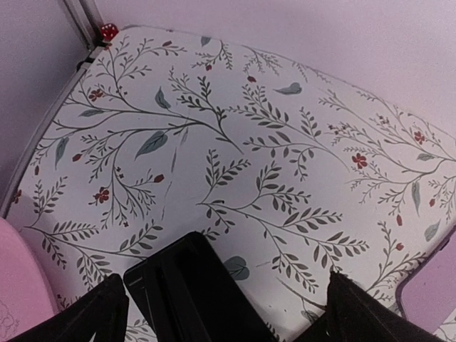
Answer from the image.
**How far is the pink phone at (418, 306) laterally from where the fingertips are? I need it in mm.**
Looks like 167 millimetres to the right.

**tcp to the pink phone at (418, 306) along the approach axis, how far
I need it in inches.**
About 0.5 inches, forward only.

